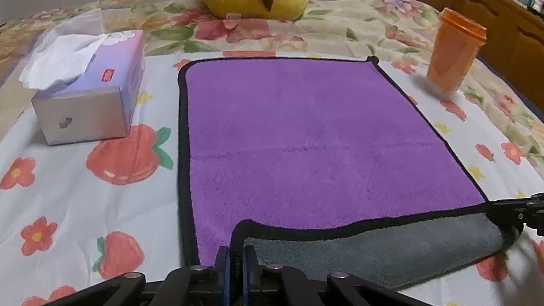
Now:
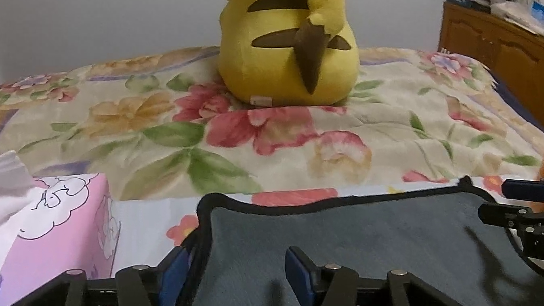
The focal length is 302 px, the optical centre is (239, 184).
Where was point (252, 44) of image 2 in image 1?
out of view
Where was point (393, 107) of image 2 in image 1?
[333, 23]
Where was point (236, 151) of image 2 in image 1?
[214, 42]
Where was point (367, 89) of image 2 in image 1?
[317, 15]
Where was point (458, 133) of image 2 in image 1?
[386, 44]
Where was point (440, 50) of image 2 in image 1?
[410, 2]
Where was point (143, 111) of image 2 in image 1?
[147, 24]
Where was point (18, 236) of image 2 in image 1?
[100, 45]
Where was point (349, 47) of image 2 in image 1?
out of view
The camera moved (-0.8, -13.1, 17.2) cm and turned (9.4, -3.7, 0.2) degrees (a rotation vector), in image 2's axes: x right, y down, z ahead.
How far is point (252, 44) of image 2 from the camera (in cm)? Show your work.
In image 1: out of view, so can't triangulate
Estimated depth ≈ 39.0 cm
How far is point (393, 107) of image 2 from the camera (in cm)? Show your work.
In image 1: (333, 23)
Lens distortion: too large to triangulate
Estimated depth ≈ 44.2 cm
